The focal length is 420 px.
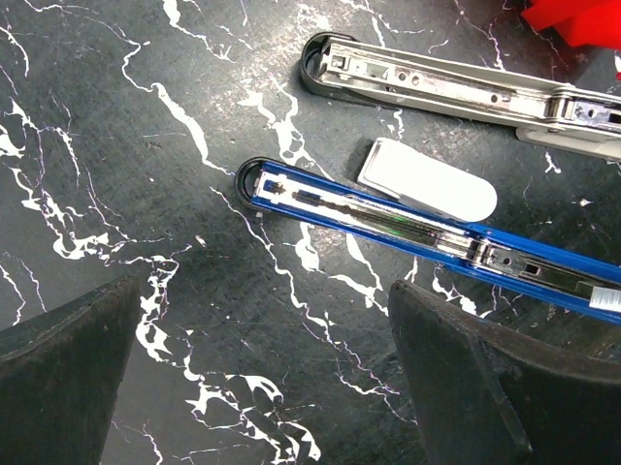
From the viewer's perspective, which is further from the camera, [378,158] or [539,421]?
[378,158]

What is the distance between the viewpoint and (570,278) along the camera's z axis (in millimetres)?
254

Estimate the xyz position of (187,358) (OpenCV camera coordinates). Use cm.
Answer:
(-7.6, 7.8, 25.1)

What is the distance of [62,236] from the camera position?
22.5cm

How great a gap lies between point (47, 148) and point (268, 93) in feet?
0.412

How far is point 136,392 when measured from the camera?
248 millimetres

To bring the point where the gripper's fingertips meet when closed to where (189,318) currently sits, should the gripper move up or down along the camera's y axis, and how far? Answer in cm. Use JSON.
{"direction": "down", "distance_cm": 3.3}

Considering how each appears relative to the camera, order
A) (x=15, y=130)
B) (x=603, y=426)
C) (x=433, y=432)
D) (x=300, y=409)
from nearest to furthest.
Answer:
(x=603, y=426), (x=433, y=432), (x=15, y=130), (x=300, y=409)

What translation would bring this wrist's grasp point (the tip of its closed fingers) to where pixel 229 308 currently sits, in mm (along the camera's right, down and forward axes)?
(-32, 27, 102)

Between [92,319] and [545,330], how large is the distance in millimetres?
287

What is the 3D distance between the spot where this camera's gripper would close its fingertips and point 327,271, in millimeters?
113

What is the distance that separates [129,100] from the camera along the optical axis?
0.220m

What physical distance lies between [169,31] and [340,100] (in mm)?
100

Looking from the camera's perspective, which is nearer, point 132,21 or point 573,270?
point 132,21

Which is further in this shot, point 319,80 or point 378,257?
point 378,257

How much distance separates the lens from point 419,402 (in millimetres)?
123

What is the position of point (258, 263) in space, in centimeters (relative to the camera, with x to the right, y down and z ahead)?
(-3.1, 1.8, 24.9)

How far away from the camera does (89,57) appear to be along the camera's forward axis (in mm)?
213

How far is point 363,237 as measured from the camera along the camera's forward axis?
0.256 metres

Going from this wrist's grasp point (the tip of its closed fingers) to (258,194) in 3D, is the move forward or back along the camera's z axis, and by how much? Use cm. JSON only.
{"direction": "forward", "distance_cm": 7.1}

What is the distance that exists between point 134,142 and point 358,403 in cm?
21.3

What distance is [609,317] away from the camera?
0.272m

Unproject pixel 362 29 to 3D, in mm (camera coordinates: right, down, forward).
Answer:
(28, -113, 237)

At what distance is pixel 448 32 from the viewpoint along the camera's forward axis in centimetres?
24.7

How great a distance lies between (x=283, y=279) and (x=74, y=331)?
0.536ft

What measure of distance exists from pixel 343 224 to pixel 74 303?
146 millimetres

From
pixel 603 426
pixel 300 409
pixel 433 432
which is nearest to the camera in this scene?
pixel 603 426
